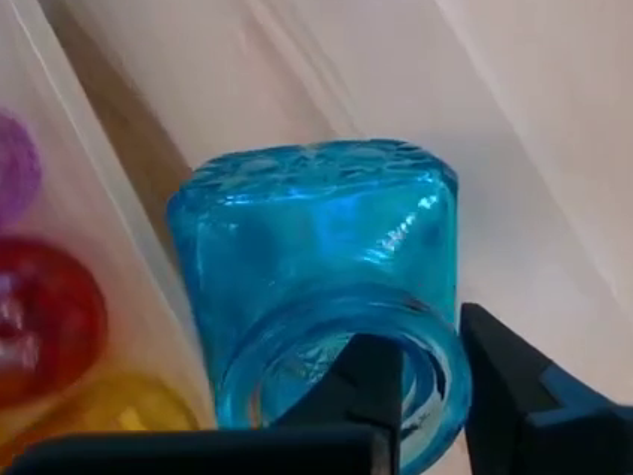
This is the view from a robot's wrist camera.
The scene depth at the surface at [471, 139] is 0.18 meters.
The straight-line distance between the surface at [133, 302] and the surface at [405, 205] is 0.15 meters.
The estimated depth of the surface at [3, 423] from the camera is 0.20 meters.
The camera is separated from the surface at [133, 302] by 0.21 meters.
The surface at [323, 421] sits 0.06 meters from the camera.
The real-world distance between the surface at [336, 408] and the surface at [471, 139] is approximately 0.14 meters.
